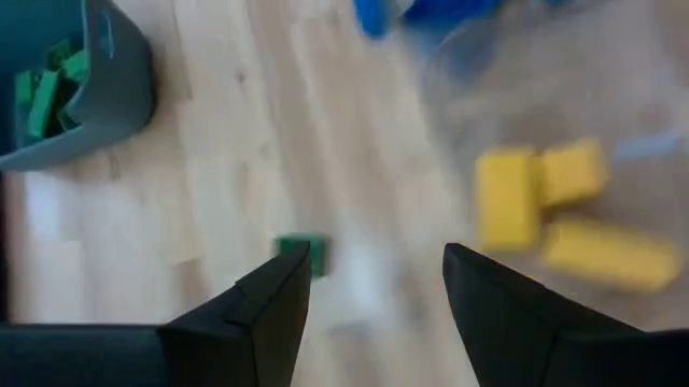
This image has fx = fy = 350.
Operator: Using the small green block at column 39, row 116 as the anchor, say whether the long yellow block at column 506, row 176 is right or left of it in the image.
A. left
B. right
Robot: B
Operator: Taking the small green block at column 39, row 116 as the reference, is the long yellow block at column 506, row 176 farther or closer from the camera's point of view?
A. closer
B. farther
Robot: A
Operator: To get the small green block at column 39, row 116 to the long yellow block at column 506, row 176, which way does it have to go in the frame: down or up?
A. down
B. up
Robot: A
